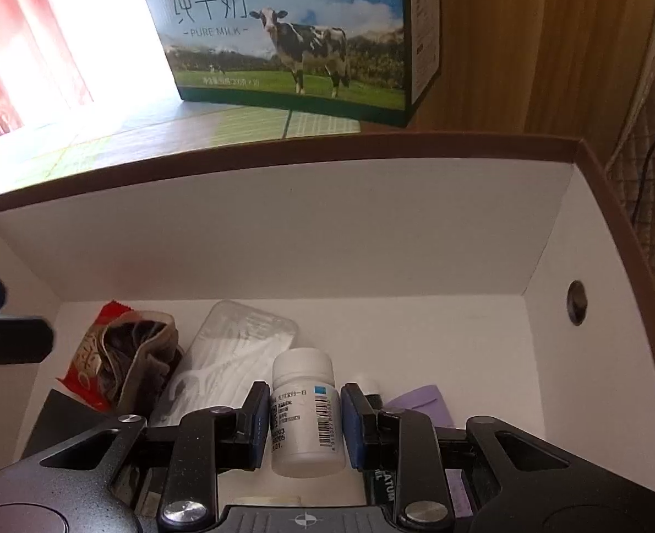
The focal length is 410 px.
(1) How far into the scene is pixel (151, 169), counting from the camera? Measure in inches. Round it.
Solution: 7 in
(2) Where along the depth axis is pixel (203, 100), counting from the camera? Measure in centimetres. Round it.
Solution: 42 cm
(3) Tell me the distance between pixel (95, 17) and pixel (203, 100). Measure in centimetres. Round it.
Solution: 118 cm
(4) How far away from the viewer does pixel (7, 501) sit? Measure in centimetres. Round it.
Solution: 4 cm
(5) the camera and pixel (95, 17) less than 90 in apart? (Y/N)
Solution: Y
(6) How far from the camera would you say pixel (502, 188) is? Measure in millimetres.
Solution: 166 mm
